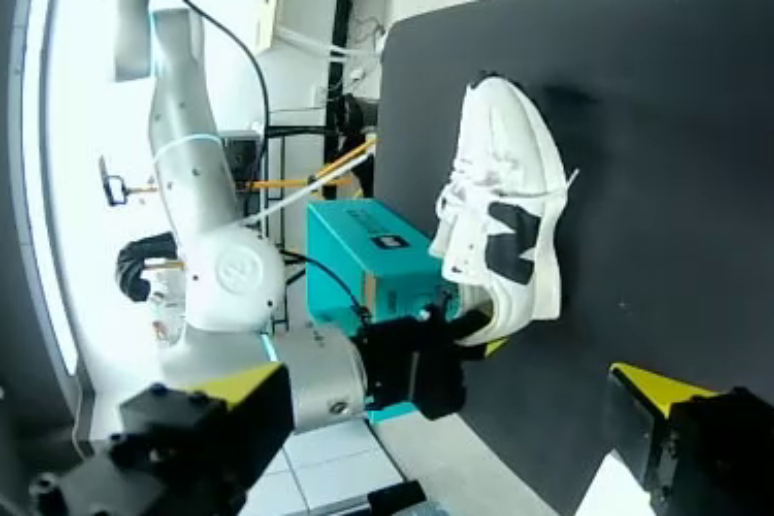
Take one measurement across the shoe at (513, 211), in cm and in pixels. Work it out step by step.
Physical size ~ 12.2 cm
Endpoints: (439, 207), (560, 215)
Size in pixels = sqrt((560 - 439)**2 + (215 - 207)**2) = 121 px
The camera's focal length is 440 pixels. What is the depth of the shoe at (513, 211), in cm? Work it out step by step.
Distance = focal length * physical size / size in pixels = 440 * 12.2 / 121 = 44.4 cm
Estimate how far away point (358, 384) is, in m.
0.361
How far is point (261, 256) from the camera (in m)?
0.363
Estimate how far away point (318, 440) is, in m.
3.053
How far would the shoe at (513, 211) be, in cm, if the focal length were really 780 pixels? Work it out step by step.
Distance = focal length * physical size / size in pixels = 780 * 12.2 / 121 = 78.6 cm
